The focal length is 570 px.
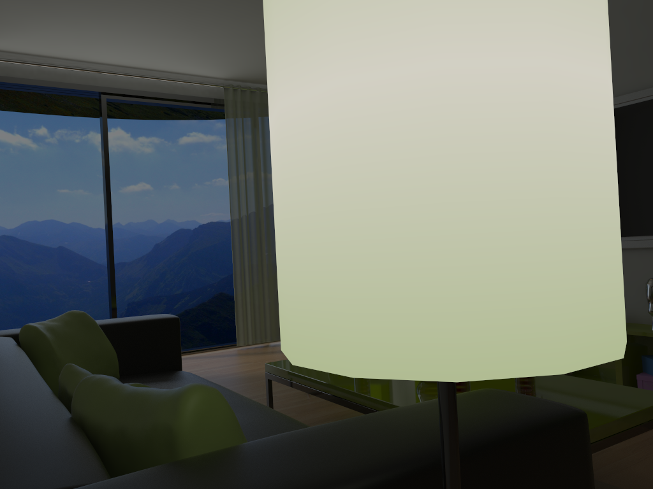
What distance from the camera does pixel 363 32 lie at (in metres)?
0.37

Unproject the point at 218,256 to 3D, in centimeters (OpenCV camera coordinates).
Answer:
(-219, 24, 1146)

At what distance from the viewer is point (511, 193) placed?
1.16 ft

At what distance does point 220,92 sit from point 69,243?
635cm

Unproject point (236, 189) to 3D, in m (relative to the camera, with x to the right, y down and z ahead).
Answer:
(-0.88, -0.54, 5.53)

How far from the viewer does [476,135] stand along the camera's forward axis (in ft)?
1.16

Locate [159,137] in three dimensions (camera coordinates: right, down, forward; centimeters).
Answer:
(-332, -213, 1127)

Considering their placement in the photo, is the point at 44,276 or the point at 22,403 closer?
the point at 22,403

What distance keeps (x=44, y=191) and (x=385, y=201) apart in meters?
11.3

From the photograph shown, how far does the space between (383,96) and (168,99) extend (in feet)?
17.7

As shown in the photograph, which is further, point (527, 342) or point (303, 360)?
point (303, 360)

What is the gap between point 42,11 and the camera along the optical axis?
3.81 metres

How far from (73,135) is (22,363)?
9933 millimetres

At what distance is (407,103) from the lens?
1.18ft

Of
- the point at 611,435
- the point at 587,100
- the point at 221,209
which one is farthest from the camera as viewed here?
the point at 221,209

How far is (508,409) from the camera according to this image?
1011 millimetres

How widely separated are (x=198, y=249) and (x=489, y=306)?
11.4 metres

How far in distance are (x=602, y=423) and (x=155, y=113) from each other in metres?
10.9

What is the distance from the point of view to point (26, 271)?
10.1m

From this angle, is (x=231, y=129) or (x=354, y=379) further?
(x=231, y=129)

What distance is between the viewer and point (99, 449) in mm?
1072

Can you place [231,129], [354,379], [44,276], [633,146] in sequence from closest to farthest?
1. [354,379]
2. [633,146]
3. [231,129]
4. [44,276]

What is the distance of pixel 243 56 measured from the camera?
4886mm
